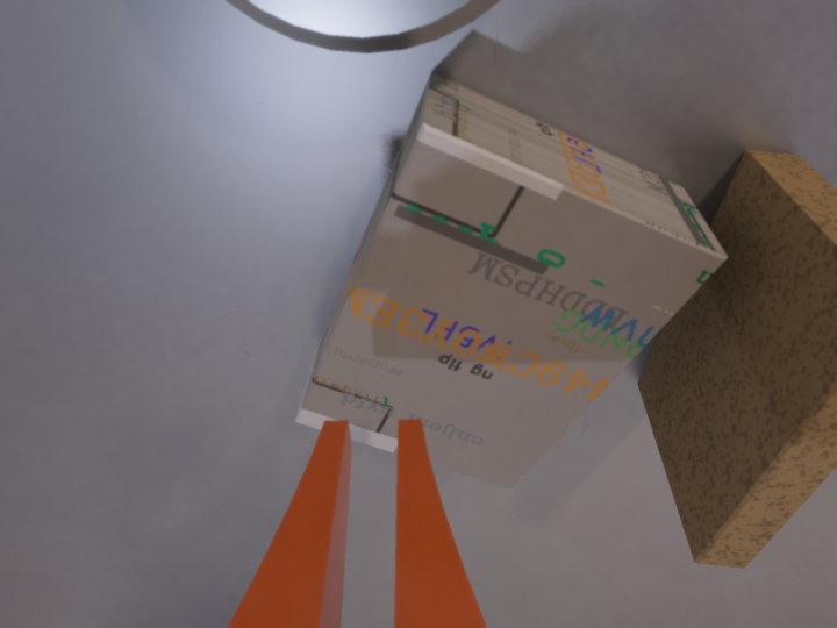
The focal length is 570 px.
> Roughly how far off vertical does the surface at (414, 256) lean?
90 degrees
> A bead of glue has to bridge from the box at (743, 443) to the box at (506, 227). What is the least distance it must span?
1.2 cm
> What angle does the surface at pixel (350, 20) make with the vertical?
90 degrees
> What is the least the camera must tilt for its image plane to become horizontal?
39 degrees
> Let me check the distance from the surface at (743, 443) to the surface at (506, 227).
8.0 cm
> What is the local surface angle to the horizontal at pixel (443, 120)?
90 degrees
